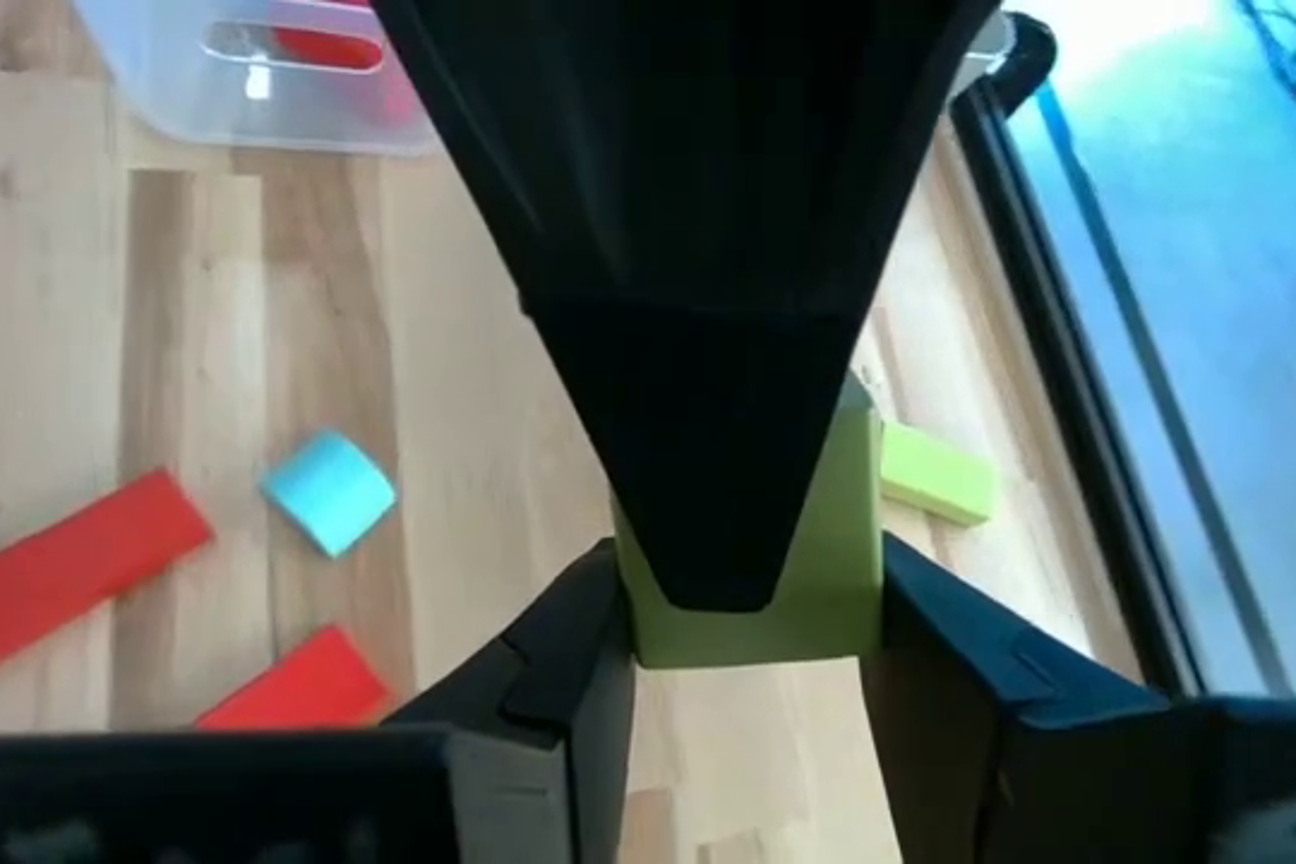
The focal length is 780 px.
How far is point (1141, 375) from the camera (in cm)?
180.0
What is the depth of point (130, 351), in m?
0.27
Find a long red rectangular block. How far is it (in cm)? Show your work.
Pixel: (39, 584)
Opposite edges: (28, 538), (71, 619)
Size in pixels = √((71 − 28)² + (619 − 538)²) = 92 px
Actual size ≈ 2.7 cm
Distance = focal length × actual size ÷ size in pixels = 780 × 2.7 ÷ 92 = 22.9 cm
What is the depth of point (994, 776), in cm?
6.3
